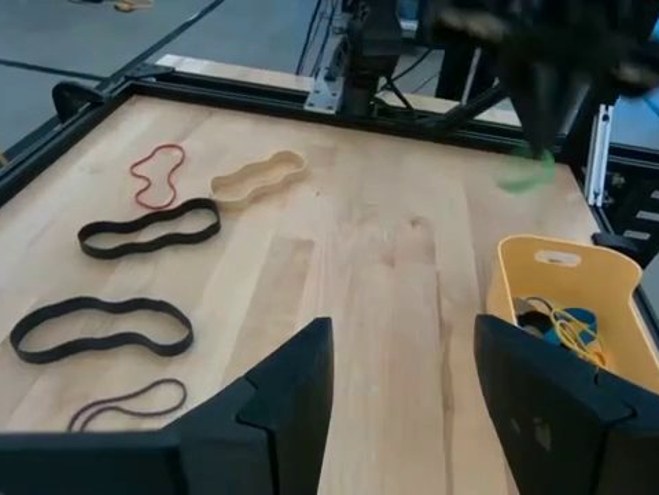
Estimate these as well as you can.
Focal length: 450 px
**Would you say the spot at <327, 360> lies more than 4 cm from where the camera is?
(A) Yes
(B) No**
A

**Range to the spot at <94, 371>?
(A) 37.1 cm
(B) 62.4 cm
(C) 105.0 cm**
A

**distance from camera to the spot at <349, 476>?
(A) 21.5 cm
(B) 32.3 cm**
B

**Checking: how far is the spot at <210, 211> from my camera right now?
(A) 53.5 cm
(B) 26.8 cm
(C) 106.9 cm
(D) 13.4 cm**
A

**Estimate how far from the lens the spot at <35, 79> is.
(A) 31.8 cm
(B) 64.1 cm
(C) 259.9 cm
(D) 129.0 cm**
C

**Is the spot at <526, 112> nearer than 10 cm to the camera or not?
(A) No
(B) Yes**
A

